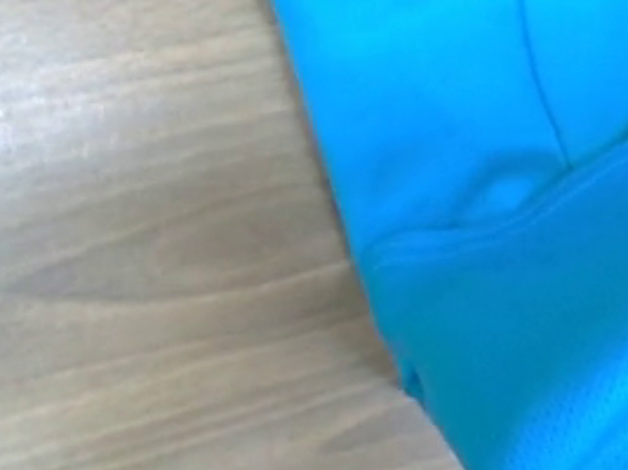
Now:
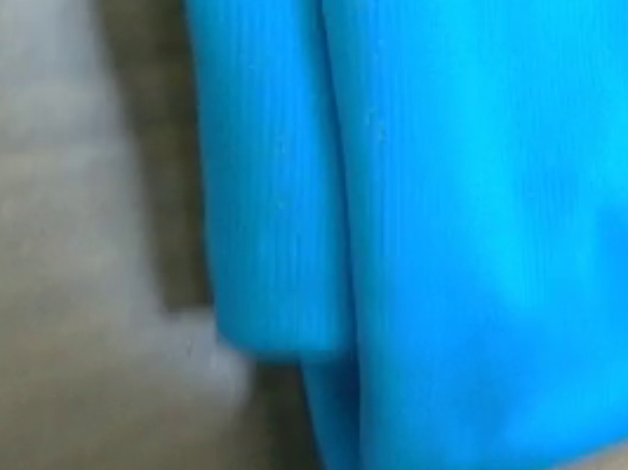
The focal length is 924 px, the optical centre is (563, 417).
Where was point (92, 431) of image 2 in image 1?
[186, 200]
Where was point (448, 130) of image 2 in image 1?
[351, 57]
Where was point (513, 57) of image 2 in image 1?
[395, 19]
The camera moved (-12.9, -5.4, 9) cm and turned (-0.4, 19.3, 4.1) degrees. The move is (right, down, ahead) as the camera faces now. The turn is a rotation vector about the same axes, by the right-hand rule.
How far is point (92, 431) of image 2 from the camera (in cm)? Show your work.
Match in image 1: (186, 200)
Lens distortion: small
Corrected for the turn = (186, 200) rotated by (0.4, -19.3, -4.1) degrees = (-276, 187)
Shift in x = -276 - 92 = -368 px
Pixels from centre = -276 - 563 = -839 px
Depth = (focal length * move right - pixels from centre * move ahead) / shift = (924 * (-12.9) - (-839) * 9) / (-368) = (-11919.6 - (-7551)) / (-368) = -4368.6 / (-368) = 11.9 cm
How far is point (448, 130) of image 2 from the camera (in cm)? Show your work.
Match in image 1: (351, 57)
Lens distortion: small
Corrected for the turn = (351, 57) rotated by (0.4, -19.3, -4.1) degrees = (-52, 23)
Shift in x = -52 - 448 = -500 px
Pixels from centre = -52 - 563 = -615 px
Depth = (focal length * move right - pixels from centre * move ahead) / shift = (924 * (-12.9) - (-615) * 9) / (-500) = (-11919.6 - (-5535)) / (-500) = -6384.6 / (-500) = 12.8 cm
